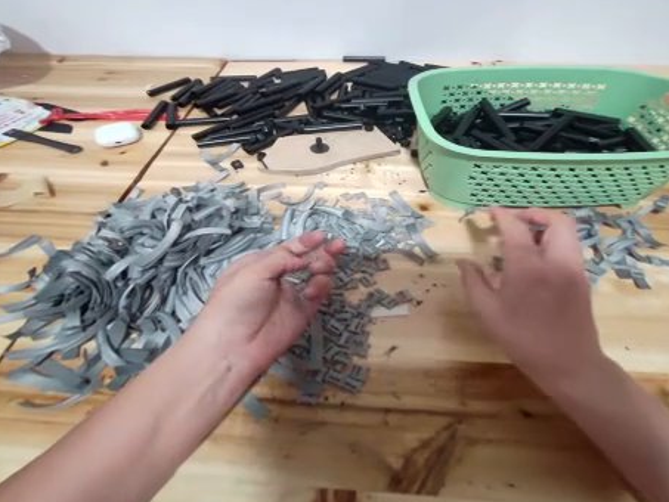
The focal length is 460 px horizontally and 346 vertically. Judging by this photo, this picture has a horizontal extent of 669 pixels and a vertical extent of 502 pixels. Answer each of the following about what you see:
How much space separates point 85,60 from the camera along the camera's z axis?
729 millimetres

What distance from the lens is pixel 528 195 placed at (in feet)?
1.414

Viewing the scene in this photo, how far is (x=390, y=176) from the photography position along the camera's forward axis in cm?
50.8

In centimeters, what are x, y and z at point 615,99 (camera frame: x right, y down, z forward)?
(31.6, -22.1, 47.1)

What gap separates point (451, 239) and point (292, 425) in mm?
237

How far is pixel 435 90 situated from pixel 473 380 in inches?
14.77

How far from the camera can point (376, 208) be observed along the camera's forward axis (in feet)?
1.531

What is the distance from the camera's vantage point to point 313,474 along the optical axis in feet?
1.086

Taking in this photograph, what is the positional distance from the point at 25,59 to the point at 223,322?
0.802m

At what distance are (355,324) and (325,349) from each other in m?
0.034

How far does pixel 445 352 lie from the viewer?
1.242 ft

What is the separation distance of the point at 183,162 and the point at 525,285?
1.349ft

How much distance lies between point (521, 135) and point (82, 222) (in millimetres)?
465

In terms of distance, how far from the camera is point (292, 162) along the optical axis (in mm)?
517

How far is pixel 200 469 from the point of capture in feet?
1.093

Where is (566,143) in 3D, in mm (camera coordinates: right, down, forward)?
(240, -145, 449)

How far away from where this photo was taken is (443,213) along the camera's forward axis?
468mm

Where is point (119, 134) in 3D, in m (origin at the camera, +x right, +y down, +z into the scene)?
(-0.277, -0.198, 0.567)
